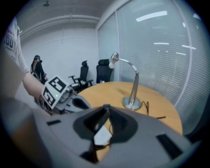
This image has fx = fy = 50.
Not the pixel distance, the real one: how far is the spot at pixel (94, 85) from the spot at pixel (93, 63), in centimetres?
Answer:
142.9 centimetres
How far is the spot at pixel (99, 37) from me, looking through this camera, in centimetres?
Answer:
139.3 centimetres
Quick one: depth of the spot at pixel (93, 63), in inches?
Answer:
73.2 inches
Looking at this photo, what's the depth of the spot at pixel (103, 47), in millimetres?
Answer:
1372 millimetres
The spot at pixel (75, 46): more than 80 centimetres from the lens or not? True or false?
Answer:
True
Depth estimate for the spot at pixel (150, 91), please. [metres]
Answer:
0.493 metres
